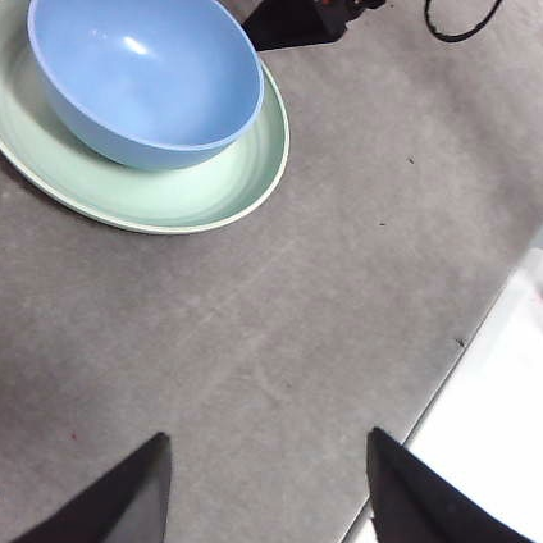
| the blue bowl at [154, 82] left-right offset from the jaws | Left: 8.0 centimetres. |
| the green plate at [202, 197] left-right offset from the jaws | Left: 4.6 centimetres. |
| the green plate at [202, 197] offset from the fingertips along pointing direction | 27.7 centimetres. |
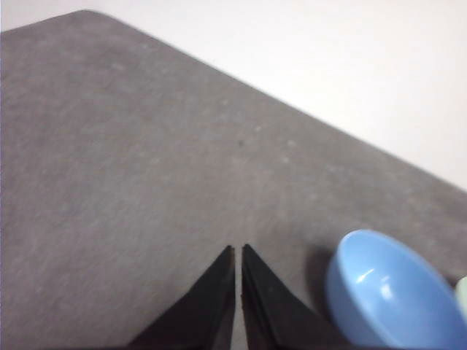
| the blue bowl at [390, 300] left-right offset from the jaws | Right: 14.9 centimetres. |
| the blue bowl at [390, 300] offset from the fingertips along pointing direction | 16.2 centimetres. |
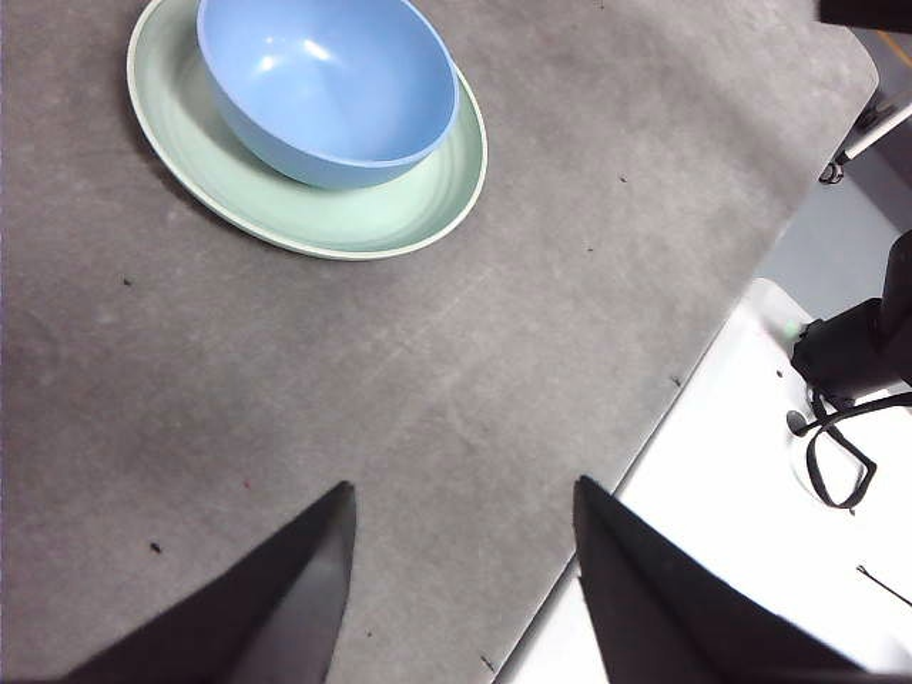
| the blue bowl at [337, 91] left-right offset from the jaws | Left: 8.0 centimetres. |
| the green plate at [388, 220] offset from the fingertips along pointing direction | 27.7 centimetres. |
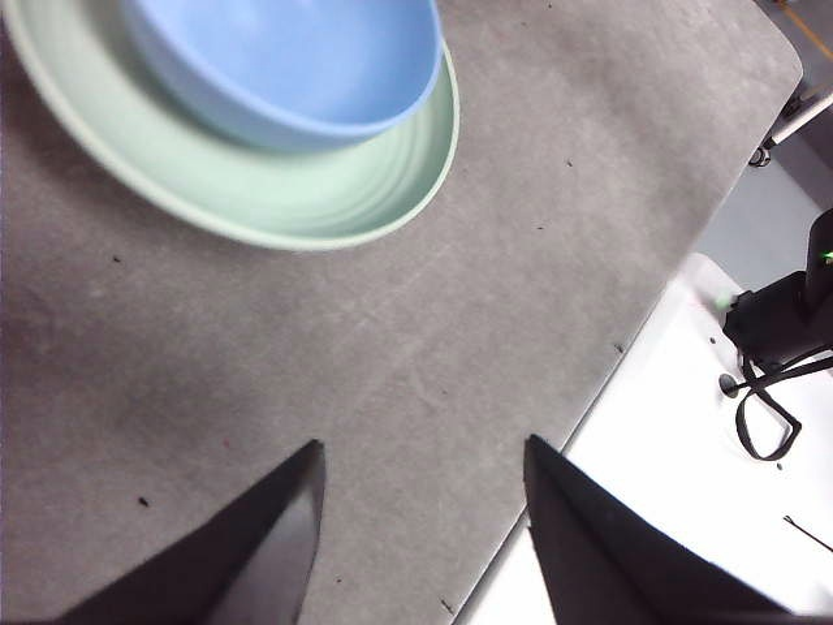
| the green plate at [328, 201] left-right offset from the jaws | Left: 5.9 centimetres. |
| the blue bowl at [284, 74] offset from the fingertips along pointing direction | 25.8 centimetres. |
